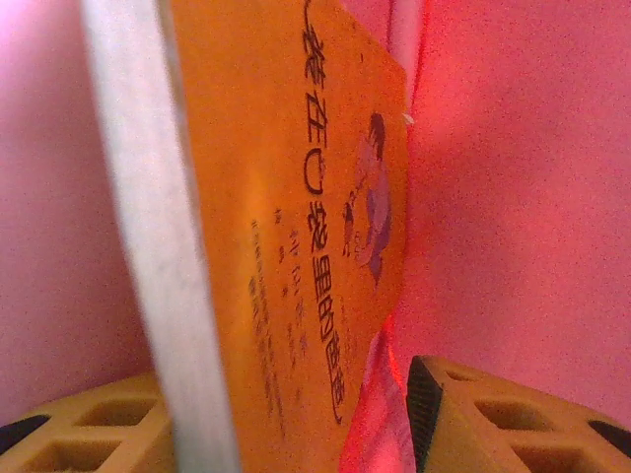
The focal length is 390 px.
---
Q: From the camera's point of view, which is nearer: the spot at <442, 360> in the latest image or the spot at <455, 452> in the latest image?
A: spot at <455, 452> in the latest image
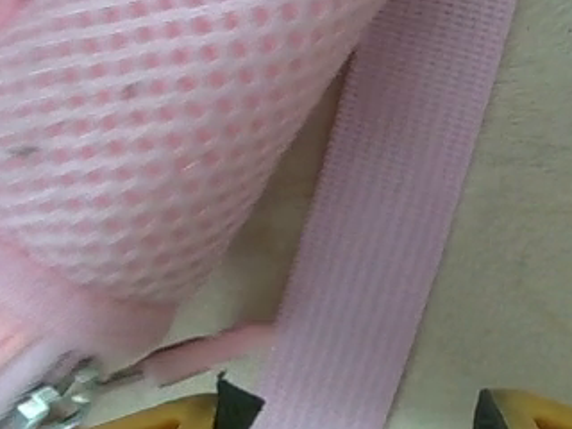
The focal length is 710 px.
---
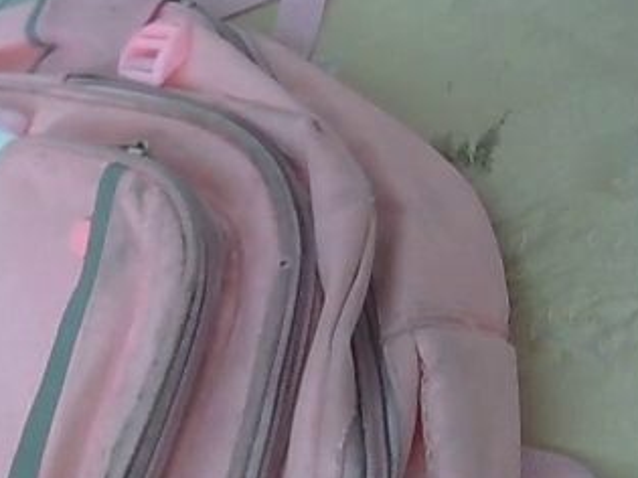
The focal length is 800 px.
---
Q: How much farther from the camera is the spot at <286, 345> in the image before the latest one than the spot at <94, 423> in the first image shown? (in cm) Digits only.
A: 6.6
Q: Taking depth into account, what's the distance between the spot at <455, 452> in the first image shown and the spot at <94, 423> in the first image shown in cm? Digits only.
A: 6.2
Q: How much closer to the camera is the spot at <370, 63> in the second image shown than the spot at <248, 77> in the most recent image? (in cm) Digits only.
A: 19.8
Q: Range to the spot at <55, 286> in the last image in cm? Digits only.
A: 29.6
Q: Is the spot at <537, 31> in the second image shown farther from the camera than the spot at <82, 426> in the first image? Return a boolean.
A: true
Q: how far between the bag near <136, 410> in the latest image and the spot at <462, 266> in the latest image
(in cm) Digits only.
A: 11.7
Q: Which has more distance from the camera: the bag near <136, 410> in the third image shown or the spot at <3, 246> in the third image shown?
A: spot at <3, 246> in the third image shown
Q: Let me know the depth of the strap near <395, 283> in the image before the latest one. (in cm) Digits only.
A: 12.5
